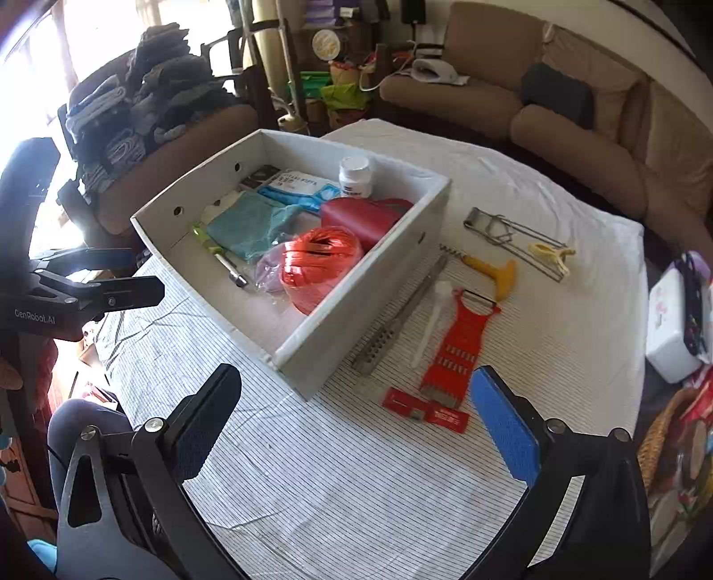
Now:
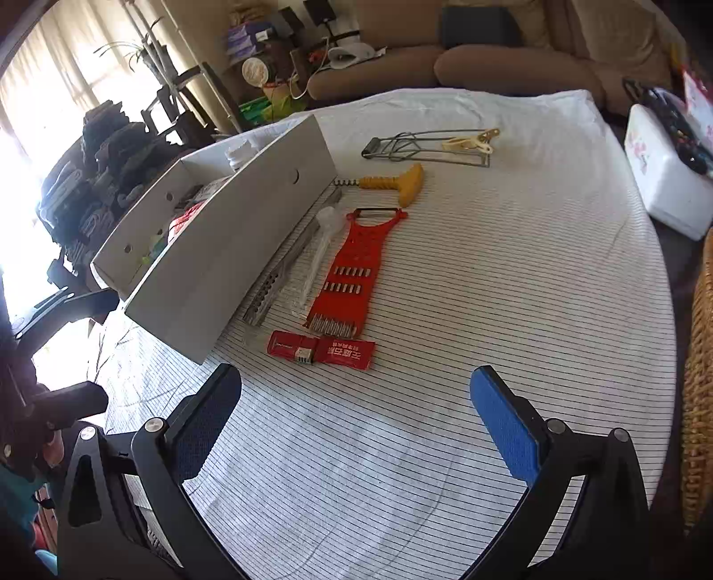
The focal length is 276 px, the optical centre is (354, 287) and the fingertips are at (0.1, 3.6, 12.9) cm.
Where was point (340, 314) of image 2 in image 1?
[448, 387]
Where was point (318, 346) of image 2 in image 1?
[427, 408]
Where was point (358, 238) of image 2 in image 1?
[464, 322]
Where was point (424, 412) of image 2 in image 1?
[493, 467]
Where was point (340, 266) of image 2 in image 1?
[450, 345]
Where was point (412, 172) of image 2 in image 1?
[509, 269]
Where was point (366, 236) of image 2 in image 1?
[471, 322]
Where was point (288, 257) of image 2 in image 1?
[401, 316]
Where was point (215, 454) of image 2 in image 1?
[313, 484]
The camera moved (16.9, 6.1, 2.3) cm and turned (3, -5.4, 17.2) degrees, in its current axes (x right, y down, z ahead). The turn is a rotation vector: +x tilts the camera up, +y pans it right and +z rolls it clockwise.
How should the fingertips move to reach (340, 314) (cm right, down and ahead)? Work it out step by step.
In image 1: (448, 387)
Lens distortion: too large to triangulate
Depth by eye ≈ 23.4 cm
Right of the camera = (x − centre x) × depth ÷ focal length = (340 − 354) × 23.4 ÷ 276 = -1.2 cm
Down from the camera = (y − centre y) × depth ÷ focal length = (314 − 287) × 23.4 ÷ 276 = 2.3 cm
From the fingertips = (right, down, depth) − fingertips = (-1.2, 2.3, 23.4) − (0.1, 3.6, 12.9) = (-1.3, -1.3, 10.5) cm
Between the fingers? no
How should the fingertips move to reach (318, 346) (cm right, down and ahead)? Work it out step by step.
In image 1: (427, 408)
Lens distortion: too large to triangulate
Depth by eye ≈ 22.5 cm
Right of the camera = (x − centre x) × depth ÷ focal length = (318 − 354) × 22.5 ÷ 276 = -2.9 cm
Down from the camera = (y − centre y) × depth ÷ focal length = (346 − 287) × 22.5 ÷ 276 = 4.8 cm
From the fingertips = (right, down, depth) − fingertips = (-2.9, 4.8, 22.5) − (0.1, 3.6, 12.9) = (-3.0, 1.2, 9.6) cm
Between the fingers? no
